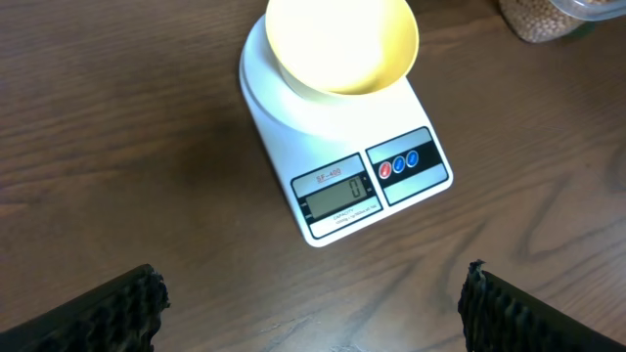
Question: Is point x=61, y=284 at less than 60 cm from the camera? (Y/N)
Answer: Y

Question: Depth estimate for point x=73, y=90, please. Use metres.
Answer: 0.284

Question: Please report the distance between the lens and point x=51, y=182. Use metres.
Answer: 0.262

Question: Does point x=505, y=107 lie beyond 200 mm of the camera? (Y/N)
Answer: Y

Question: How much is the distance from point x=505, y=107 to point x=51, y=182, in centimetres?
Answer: 44.2

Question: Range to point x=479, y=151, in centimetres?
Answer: 32.5

